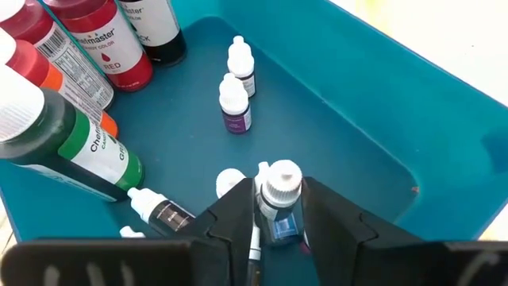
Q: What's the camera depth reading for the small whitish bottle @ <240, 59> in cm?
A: 16.7 centimeters
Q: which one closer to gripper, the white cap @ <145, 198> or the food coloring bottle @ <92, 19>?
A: the white cap
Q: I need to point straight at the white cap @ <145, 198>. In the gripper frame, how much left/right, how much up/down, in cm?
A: left 7.5 centimeters, then down 2.6 centimeters
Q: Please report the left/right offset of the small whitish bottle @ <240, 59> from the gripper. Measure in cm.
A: left 2.0 centimeters
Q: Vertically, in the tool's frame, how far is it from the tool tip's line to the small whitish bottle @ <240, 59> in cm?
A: up 5.0 centimeters
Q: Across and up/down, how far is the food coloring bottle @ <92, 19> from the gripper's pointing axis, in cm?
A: left 10.8 centimeters, then up 7.4 centimeters
